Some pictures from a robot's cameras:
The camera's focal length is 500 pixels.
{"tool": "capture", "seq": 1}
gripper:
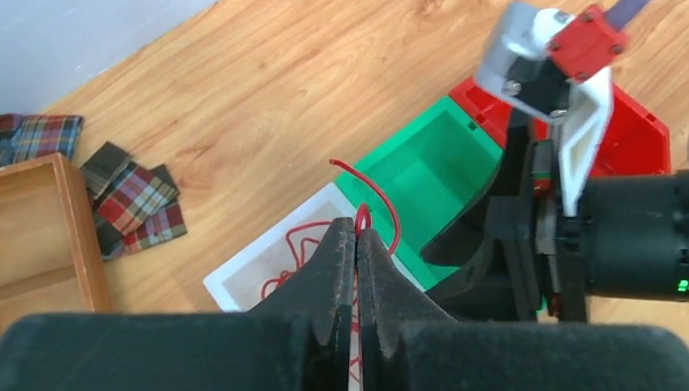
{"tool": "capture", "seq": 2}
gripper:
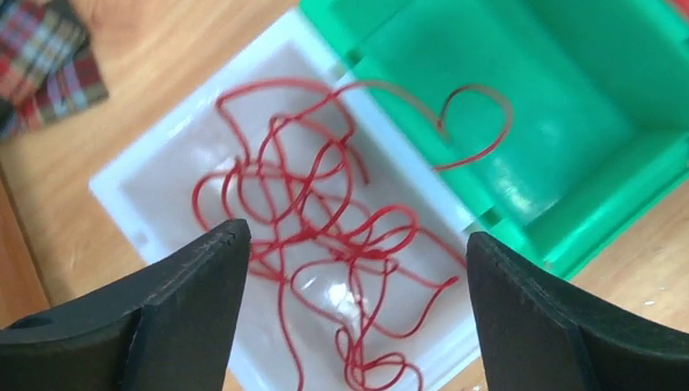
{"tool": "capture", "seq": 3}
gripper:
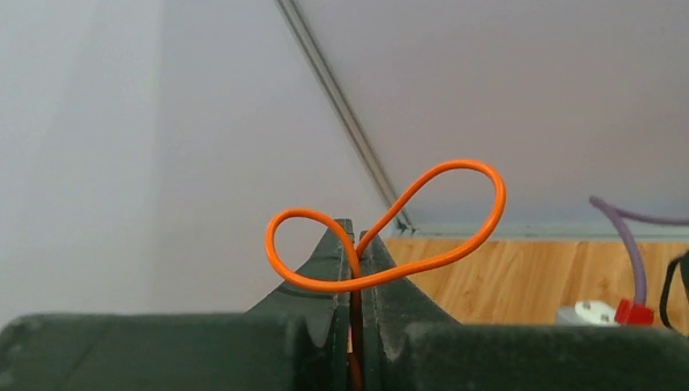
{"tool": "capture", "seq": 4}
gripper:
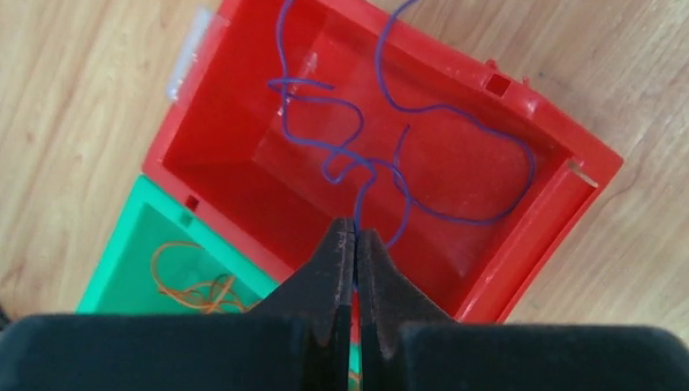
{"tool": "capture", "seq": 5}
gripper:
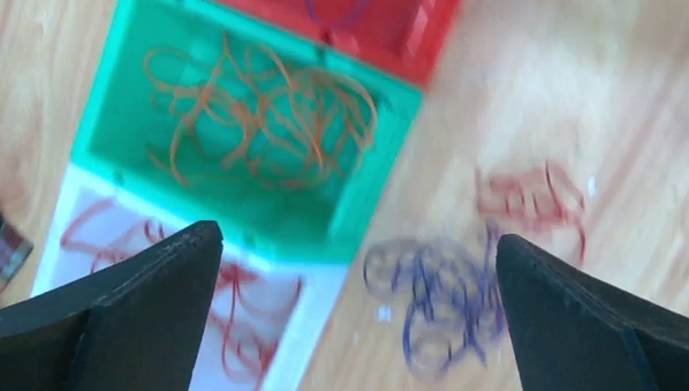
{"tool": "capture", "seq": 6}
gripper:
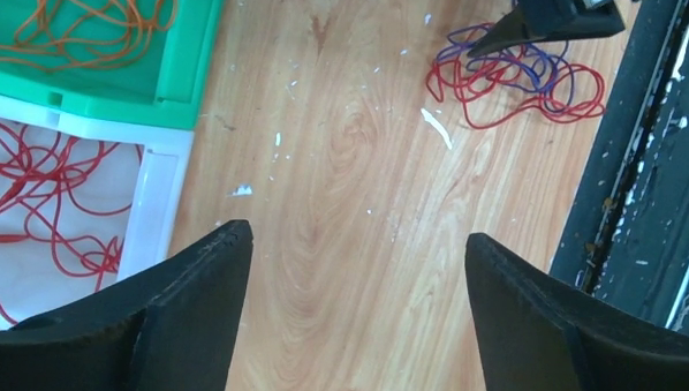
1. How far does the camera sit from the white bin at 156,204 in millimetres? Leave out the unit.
296
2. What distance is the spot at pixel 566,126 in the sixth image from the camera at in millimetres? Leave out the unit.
338
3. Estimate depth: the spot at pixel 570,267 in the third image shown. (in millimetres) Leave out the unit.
881
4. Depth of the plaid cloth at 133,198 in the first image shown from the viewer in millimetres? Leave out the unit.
448
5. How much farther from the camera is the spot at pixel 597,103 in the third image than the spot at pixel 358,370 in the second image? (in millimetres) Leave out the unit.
538
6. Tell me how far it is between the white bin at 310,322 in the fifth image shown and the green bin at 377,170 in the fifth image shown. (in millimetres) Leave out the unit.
112
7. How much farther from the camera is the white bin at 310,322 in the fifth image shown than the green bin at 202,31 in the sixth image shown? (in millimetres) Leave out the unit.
55
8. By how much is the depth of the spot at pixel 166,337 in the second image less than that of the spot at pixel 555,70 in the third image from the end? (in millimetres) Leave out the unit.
149
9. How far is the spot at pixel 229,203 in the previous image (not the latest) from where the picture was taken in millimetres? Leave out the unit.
311
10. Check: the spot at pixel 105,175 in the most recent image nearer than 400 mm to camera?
Yes
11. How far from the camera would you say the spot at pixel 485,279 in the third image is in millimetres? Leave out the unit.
952
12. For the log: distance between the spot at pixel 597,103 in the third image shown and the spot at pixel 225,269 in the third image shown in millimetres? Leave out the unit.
680
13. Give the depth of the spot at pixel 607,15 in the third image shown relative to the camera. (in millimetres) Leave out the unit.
706
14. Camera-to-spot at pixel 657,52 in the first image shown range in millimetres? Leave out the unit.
511
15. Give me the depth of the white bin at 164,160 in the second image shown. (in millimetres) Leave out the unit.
224
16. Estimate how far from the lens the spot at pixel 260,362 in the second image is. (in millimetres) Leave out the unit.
214
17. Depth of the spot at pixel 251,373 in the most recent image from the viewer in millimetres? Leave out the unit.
365
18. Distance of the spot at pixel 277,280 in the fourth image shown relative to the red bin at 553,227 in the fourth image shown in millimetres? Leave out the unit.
122
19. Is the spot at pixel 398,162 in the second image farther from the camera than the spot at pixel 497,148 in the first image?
No
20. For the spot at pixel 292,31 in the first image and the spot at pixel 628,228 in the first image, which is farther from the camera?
spot at pixel 292,31 in the first image
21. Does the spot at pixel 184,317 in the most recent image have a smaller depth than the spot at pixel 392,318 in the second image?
Yes
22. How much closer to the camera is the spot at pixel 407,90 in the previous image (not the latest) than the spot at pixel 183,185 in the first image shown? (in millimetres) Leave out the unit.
176
